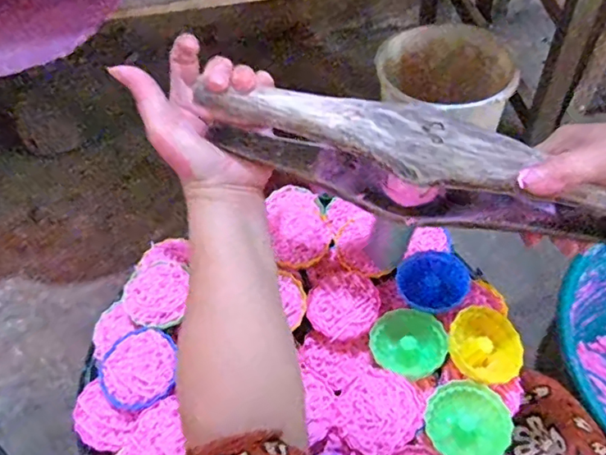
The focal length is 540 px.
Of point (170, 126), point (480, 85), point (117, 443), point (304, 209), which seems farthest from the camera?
point (480, 85)

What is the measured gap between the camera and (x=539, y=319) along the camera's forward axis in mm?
905

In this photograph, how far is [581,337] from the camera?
32.48 inches

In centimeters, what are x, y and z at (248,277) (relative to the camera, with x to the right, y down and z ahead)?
(-3.5, 3.2, 35.4)

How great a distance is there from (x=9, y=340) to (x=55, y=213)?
11.08 inches

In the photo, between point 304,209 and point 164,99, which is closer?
point 164,99

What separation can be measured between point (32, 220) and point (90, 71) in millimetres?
348

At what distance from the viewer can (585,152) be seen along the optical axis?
12.82 inches

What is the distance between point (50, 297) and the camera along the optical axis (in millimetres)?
978

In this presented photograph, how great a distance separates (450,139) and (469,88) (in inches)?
28.18

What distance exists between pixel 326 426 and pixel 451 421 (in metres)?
0.09

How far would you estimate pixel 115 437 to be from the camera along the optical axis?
42.5 cm

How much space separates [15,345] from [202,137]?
735 mm

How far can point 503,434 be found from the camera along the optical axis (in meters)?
0.38

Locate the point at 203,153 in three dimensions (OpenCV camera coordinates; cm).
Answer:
(-6.9, -5.2, 38.6)

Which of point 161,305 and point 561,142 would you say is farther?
point 161,305

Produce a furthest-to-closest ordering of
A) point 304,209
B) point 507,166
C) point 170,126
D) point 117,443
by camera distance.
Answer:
point 304,209 → point 117,443 → point 170,126 → point 507,166

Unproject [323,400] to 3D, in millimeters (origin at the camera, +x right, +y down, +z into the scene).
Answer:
(16, 131, 411)

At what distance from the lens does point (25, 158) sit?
1.16 meters

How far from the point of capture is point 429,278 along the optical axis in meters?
0.47

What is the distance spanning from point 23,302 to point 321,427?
760 mm

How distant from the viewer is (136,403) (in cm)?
42.1

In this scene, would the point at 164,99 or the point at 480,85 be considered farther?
the point at 480,85
